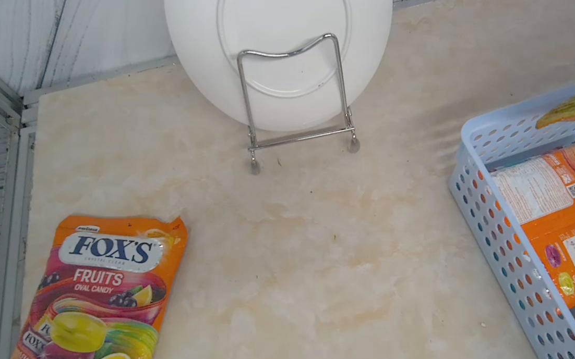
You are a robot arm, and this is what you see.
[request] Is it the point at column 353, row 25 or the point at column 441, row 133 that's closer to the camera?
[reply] The point at column 353, row 25
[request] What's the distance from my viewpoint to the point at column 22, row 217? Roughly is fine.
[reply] About 42 cm
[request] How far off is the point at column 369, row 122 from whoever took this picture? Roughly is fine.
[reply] About 40 cm
